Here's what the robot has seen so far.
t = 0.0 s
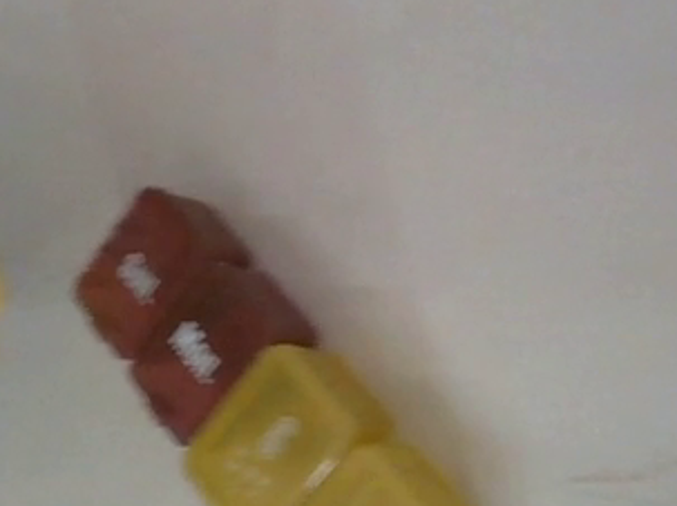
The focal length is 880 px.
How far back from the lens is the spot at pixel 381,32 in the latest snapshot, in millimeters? 216
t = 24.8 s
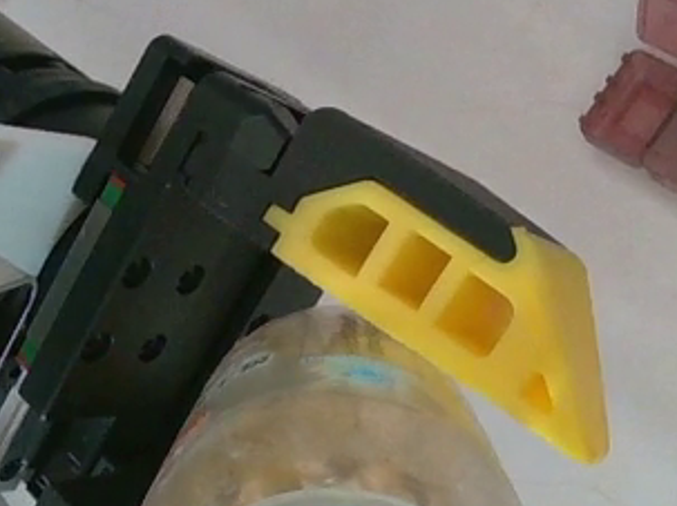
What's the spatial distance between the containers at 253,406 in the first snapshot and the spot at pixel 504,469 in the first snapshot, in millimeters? 55
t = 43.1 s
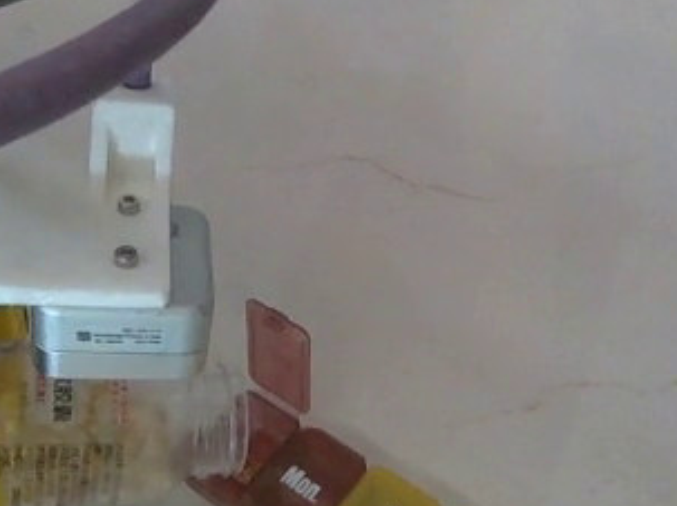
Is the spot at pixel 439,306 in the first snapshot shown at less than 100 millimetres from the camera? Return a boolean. False
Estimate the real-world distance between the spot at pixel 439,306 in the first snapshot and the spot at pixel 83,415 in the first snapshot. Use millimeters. 116
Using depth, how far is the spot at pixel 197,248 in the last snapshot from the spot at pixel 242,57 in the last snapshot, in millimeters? 296
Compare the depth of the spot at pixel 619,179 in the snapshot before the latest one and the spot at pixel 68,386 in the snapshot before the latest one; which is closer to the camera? spot at pixel 68,386 in the snapshot before the latest one
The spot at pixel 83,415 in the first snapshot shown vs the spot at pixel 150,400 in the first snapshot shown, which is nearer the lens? spot at pixel 150,400 in the first snapshot shown
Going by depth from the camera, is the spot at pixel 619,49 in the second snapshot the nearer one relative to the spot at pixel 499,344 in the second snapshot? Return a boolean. False
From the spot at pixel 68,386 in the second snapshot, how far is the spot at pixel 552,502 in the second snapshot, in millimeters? 224
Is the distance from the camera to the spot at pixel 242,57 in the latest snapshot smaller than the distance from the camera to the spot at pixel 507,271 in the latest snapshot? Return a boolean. False
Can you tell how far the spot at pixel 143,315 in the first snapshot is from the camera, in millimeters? 209
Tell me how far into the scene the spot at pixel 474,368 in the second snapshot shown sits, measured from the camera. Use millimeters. 135
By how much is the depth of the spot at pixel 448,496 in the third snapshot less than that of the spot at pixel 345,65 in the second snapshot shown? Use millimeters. 108
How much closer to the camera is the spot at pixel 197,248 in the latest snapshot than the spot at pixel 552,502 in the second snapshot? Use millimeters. 113
